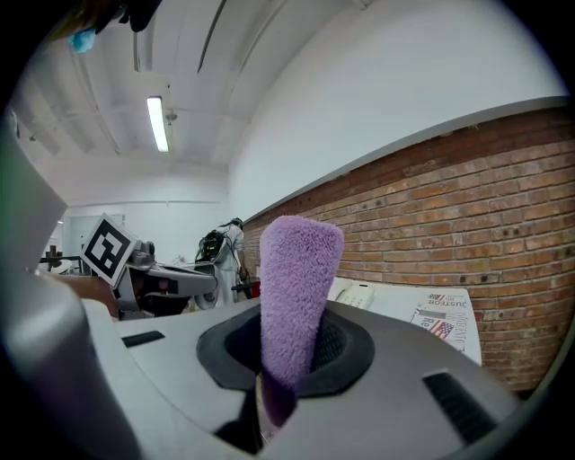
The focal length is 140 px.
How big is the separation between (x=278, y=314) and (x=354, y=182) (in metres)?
0.894

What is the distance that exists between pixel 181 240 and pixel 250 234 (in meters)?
1.674

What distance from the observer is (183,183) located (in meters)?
2.664

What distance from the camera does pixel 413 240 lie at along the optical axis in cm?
52.0

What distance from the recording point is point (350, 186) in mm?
803

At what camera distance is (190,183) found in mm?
2764

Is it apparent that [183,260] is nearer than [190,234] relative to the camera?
Yes

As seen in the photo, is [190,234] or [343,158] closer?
[343,158]

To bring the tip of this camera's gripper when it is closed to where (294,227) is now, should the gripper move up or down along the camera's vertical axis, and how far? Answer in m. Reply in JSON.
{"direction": "up", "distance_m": 0.053}

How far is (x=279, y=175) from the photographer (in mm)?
1218

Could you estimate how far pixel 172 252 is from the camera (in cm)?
237.4

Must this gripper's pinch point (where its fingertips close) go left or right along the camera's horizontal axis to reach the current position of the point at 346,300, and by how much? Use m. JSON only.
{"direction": "right", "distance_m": 0.232}

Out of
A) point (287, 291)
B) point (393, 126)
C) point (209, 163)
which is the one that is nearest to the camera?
point (287, 291)

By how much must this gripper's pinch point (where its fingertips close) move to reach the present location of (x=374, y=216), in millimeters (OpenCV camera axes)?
(486, -124, 583)

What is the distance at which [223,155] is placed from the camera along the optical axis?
2.836 meters

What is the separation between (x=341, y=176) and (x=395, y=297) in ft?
2.526

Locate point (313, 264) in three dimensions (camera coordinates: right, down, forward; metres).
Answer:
(0.012, 0.017, 0.064)

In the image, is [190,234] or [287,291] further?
[190,234]

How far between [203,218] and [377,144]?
3.389 m

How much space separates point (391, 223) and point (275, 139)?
1304 mm

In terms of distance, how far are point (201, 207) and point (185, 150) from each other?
4.466ft

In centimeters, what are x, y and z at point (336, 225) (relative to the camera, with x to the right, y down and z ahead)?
(32.8, -2.5, 91.0)

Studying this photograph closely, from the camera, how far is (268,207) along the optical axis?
147.6cm

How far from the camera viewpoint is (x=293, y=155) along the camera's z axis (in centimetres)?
104.1

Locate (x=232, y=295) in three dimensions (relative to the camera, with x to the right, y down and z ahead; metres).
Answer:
(-0.614, 0.720, 1.318)

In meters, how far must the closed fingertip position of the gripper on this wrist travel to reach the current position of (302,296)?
0.053

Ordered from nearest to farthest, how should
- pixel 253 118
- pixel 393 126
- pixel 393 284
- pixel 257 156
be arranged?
pixel 393 126 < pixel 393 284 < pixel 257 156 < pixel 253 118
